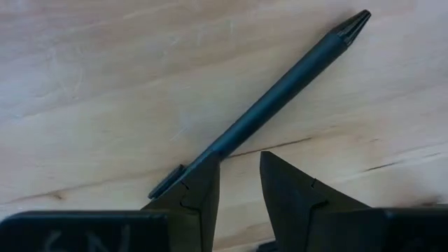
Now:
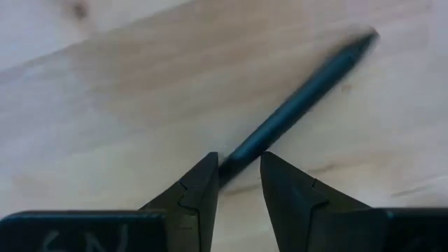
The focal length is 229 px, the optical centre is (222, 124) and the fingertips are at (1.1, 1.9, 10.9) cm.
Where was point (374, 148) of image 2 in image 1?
[353, 120]
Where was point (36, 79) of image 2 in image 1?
out of view
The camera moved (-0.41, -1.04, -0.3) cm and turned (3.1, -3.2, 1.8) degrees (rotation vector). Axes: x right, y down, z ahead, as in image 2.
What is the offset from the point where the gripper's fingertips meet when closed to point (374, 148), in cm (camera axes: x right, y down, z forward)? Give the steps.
In image 1: (353, 120)
Lens distortion: small
Without the rotation = (353, 120) rotated by (-3.1, 3.2, -1.8) degrees = (371, 128)
Parallax in y = 128 - 148 = -20 px
Pixels from centre = 128 - 124 = 4 px
Depth = (focal length * move down - pixels from centre * move ahead) / parallax = (229 * (-1.04) - 4 * (-0.3)) / (-20) = (-238.16 - (-1.2)) / (-20) = -236.96 / (-20) = 11.8 cm
Right of the camera = (x - centre x) * depth / focal length = (374 - 222) * 11.8 / 229 = 7.8 cm
Down from the camera = (y - centre y) * depth / focal length = (148 - 124) * 11.8 / 229 = 1.2 cm
Offset = (right, down, depth) - fingertips = (7.8, 1.2, 11.8) - (1.1, 1.9, 10.9) = (6.7, -0.7, 0.9) cm
Between the fingers? no
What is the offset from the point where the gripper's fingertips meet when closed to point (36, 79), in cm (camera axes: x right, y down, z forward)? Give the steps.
In image 1: out of view, so can't triangulate
Estimated depth: about 9.3 cm
Right of the camera: about -7.7 cm
Down from the camera: about -1.9 cm
Offset = (right, down, depth) - fingertips = (-7.7, -1.9, 9.3) - (1.1, 1.9, 10.9) = (-8.8, -3.8, -1.6) cm
Between the fingers? no
